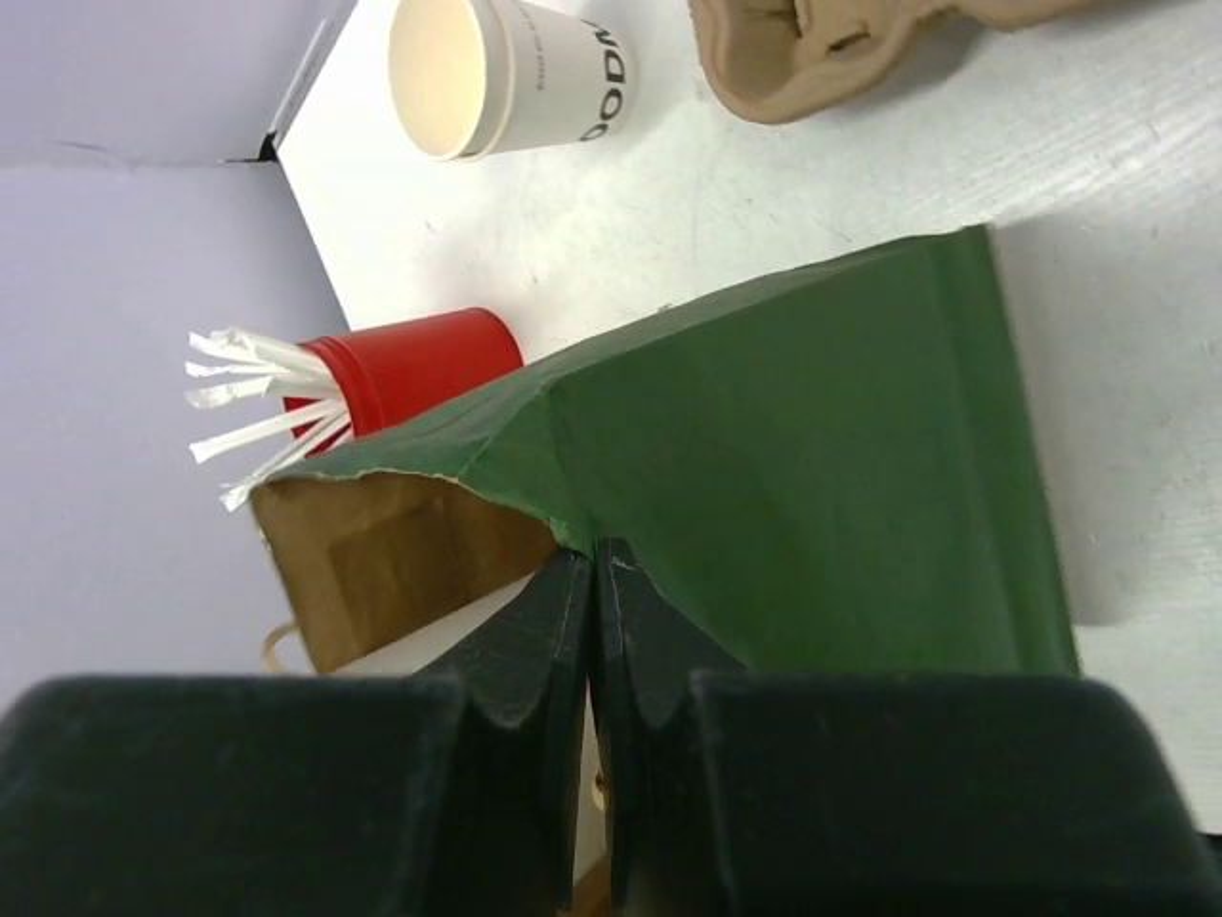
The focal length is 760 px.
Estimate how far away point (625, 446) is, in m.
0.156
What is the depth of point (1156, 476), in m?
0.321
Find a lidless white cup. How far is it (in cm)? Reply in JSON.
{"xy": [489, 75], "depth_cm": 36.0}
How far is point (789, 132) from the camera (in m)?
0.393
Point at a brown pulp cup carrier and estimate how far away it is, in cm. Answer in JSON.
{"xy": [783, 58], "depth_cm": 36.0}
